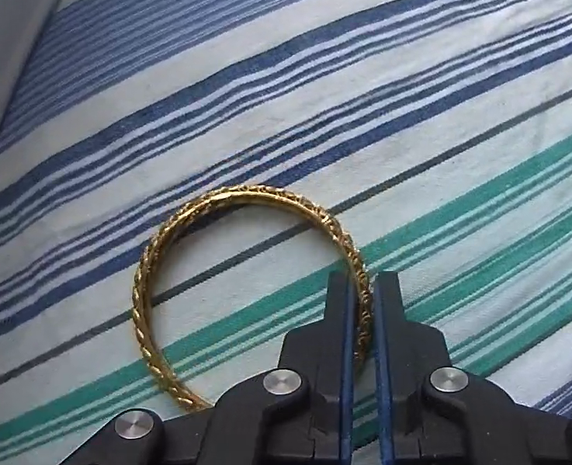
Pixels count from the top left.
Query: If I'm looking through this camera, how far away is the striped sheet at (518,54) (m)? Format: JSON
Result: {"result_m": 0.142}
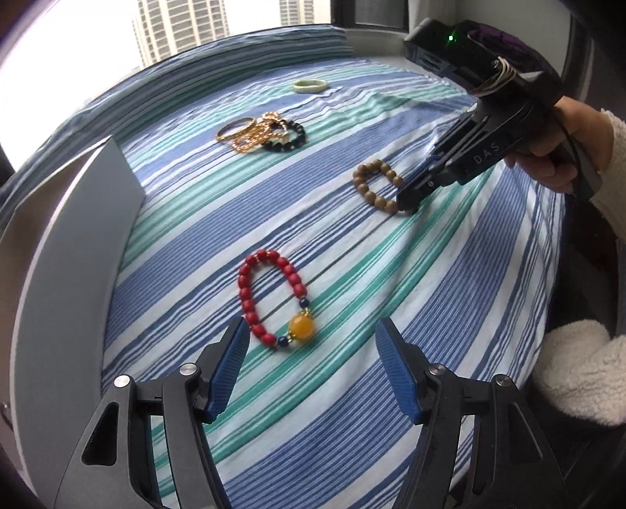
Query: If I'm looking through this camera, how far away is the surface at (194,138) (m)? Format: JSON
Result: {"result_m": 0.327}
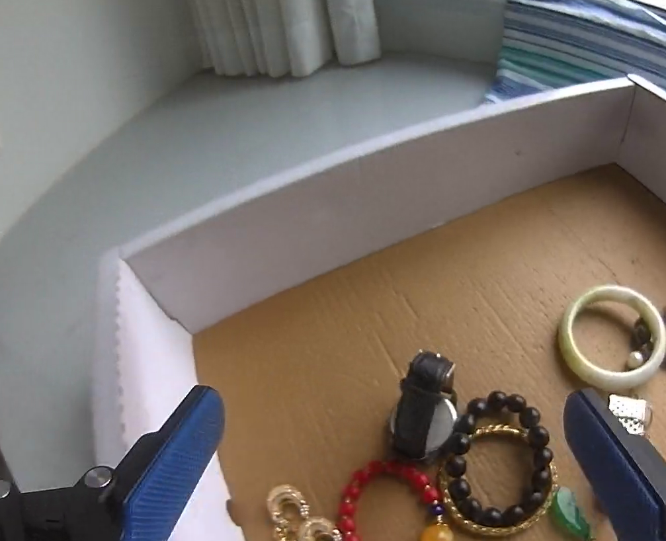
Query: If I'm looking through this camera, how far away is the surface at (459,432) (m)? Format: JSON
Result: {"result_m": 0.184}
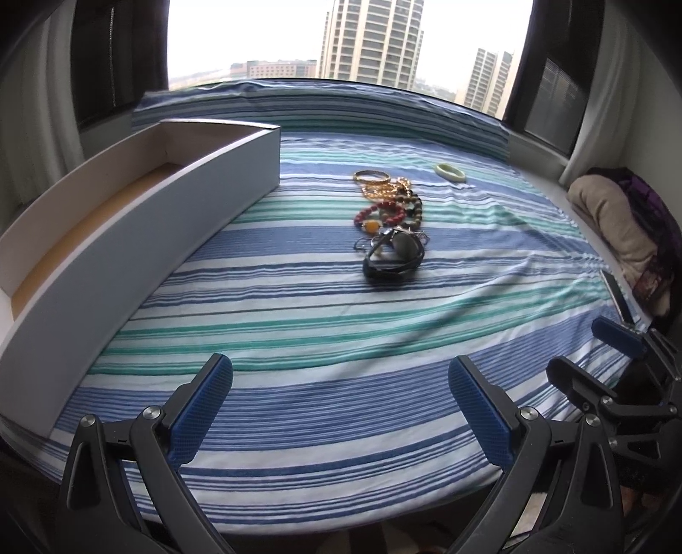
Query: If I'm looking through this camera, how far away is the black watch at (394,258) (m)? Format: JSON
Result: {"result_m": 0.314}
